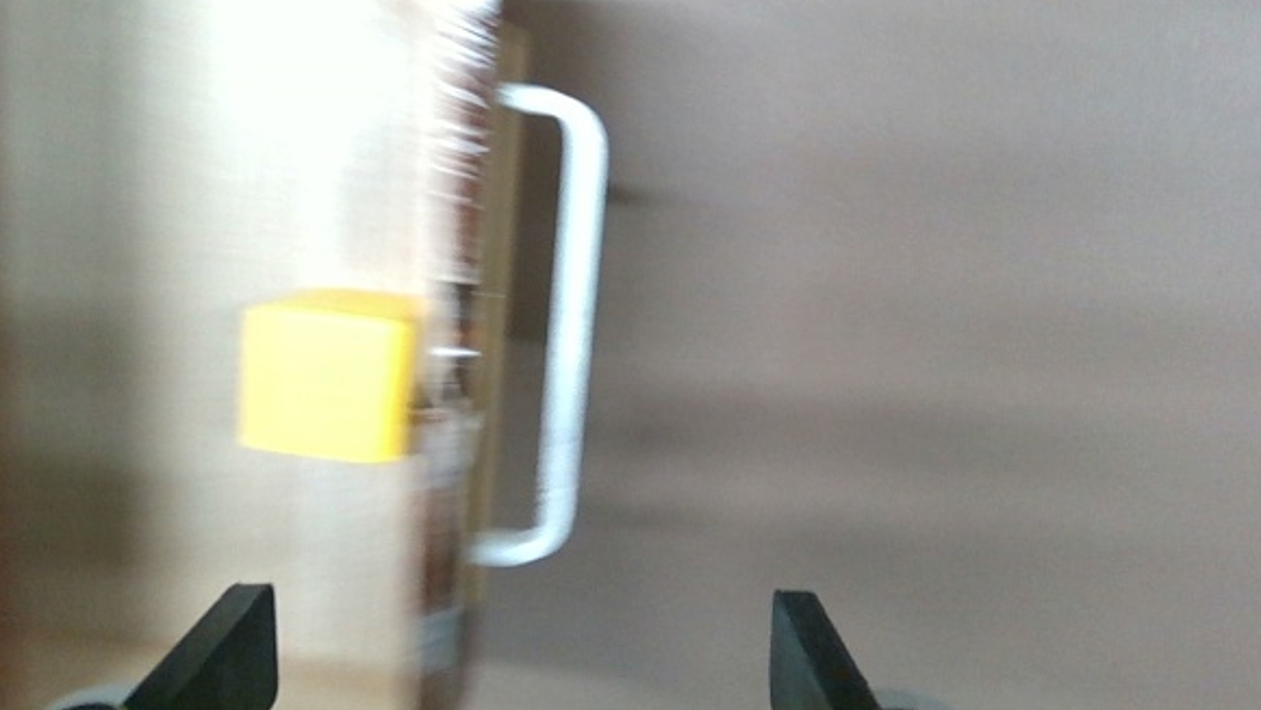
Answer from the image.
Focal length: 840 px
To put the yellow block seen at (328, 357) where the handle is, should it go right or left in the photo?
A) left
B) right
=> B) right
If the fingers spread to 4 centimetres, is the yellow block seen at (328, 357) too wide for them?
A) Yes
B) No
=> A) Yes
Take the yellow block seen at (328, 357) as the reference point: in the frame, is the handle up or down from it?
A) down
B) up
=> B) up
